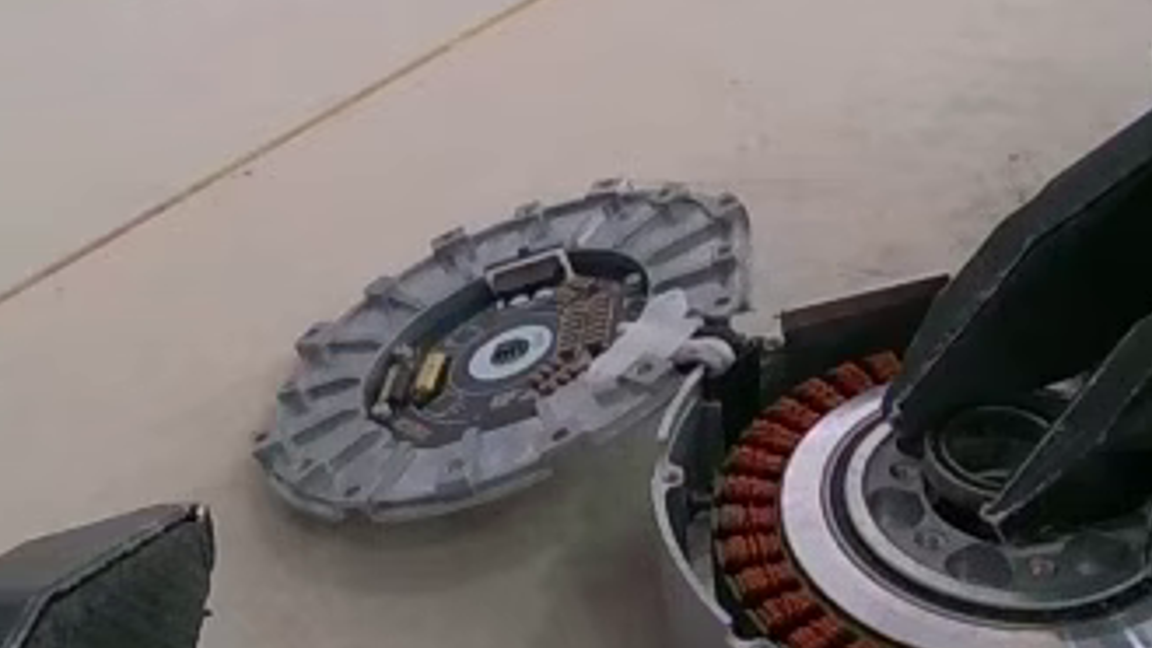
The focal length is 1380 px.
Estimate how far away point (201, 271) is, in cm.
28.3
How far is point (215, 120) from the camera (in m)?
0.340
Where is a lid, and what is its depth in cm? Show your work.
Location: (544, 327)
Opposite edges: (274, 486), (740, 209)
Span in pixels = √((740 - 274)² + (486 - 209)²) = 542 px
Physical span ≈ 9.2 cm
Depth = focal length × physical span / span in pixels = 1380 × 9.2 / 542 = 23.4 cm
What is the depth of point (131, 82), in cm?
36.3
